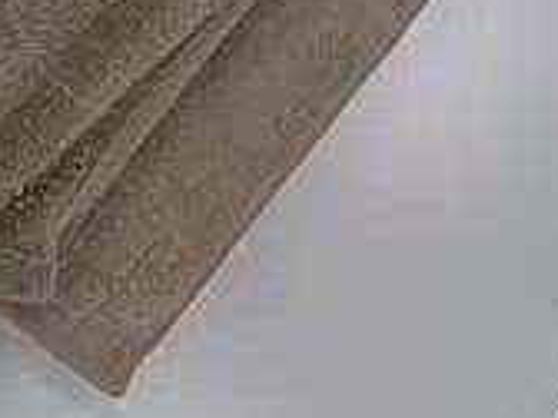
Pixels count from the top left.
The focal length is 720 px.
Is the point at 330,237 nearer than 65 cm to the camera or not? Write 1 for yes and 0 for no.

1

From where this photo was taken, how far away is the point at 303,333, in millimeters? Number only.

356

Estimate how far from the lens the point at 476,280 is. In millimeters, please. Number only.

424

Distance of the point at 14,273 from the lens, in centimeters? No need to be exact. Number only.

22

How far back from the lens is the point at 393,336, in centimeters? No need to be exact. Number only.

39

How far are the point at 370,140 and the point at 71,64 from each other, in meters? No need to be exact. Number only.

0.18

